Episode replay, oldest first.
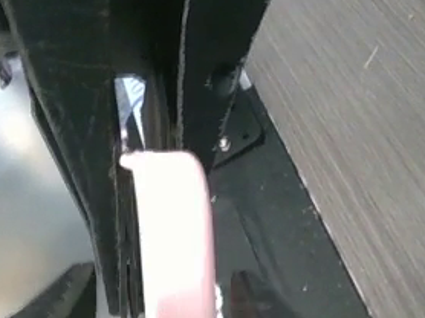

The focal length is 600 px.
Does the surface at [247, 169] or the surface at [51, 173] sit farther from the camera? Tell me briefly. Looks like the surface at [51, 173].
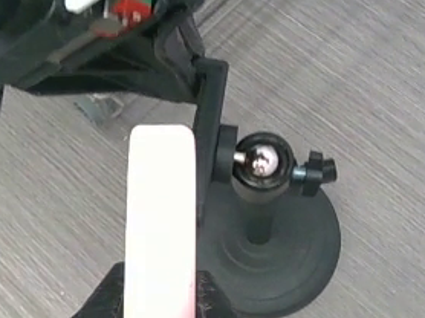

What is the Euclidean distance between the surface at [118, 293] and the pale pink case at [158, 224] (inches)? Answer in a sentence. I get 0.9in.
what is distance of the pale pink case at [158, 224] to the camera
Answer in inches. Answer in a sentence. I'd estimate 4.0in.
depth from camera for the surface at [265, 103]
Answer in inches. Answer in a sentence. That's 18.1in.
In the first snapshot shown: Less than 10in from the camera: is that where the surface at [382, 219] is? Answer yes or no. no
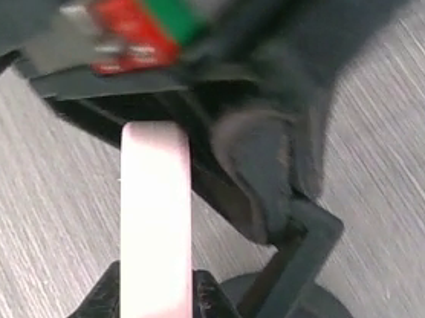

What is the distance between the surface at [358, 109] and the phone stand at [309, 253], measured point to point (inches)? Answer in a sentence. I get 9.1in.
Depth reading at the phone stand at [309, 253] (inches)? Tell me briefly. 6.4in.
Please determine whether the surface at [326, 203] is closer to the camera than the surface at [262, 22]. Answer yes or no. no
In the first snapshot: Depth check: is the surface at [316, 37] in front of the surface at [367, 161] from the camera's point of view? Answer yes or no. no
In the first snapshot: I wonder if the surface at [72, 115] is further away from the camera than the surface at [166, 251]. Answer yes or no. yes
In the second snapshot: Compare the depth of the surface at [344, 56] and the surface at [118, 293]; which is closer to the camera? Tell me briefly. Going with the surface at [118, 293].
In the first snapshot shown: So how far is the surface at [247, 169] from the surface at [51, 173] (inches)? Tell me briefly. About 10.0in.
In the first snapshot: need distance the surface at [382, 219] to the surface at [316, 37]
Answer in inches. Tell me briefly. Close to 7.9in.
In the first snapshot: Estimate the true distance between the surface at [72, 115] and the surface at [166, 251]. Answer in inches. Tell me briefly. Roughly 2.3in.
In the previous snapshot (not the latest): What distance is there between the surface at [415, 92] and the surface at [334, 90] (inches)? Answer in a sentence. I get 2.3in.
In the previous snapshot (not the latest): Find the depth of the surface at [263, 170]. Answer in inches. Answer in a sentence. Its depth is about 10.1in.
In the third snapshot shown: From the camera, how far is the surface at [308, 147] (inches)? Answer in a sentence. The camera is 5.8in from the surface at [308, 147].
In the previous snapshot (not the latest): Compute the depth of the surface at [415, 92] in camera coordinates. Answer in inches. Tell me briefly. Around 18.1in.
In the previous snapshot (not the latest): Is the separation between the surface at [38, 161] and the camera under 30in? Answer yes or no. yes
